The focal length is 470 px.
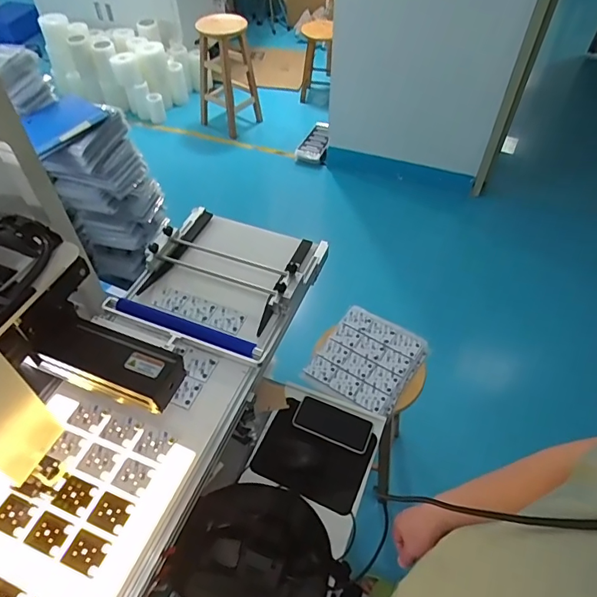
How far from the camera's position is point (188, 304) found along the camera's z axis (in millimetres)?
1025

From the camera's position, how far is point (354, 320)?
4.124ft

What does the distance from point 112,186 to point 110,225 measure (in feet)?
0.807

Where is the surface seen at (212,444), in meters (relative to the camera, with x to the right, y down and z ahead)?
(-0.157, 0.265, 0.848)

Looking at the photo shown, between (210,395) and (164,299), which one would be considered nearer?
(210,395)

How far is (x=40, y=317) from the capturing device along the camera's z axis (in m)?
0.812

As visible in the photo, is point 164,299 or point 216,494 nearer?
point 216,494

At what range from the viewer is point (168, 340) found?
94.1 centimetres

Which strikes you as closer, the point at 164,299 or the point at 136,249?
the point at 164,299

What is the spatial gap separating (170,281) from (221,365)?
26.7 cm

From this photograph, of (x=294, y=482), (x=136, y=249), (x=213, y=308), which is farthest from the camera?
(x=136, y=249)

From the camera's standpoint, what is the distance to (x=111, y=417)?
0.848 metres

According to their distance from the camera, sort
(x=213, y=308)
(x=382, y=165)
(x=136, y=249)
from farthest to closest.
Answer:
(x=382, y=165) → (x=136, y=249) → (x=213, y=308)

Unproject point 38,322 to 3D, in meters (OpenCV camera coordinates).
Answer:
(-0.453, 0.042, 0.813)

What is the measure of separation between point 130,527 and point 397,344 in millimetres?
740

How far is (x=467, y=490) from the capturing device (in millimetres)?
608

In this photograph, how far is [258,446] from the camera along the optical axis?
948 mm

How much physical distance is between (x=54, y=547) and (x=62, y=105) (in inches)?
60.63

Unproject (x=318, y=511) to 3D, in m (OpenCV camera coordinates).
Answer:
(0.037, 0.404, 0.883)

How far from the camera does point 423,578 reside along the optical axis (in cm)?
42.2

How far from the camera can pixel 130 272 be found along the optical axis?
214.0cm

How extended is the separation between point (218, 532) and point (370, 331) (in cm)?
62.3

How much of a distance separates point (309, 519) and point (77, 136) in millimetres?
1471
